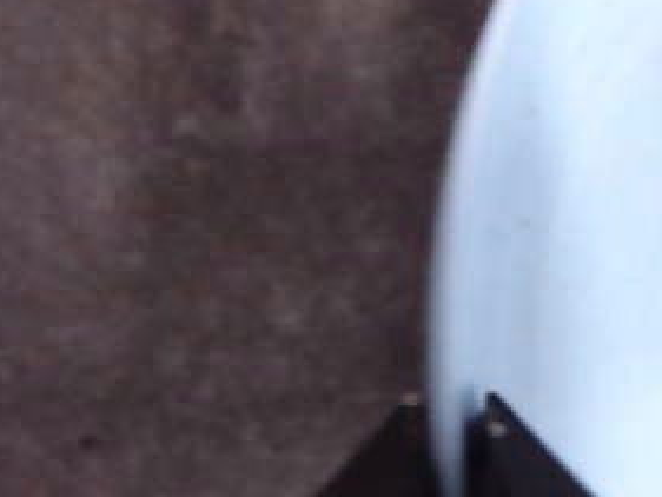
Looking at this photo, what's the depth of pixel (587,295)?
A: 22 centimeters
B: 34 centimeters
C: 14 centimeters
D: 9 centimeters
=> C
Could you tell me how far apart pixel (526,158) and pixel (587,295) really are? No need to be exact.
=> 2 centimeters
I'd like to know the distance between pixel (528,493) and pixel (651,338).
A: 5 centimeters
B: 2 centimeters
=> A
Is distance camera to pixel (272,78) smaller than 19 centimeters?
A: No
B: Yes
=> B
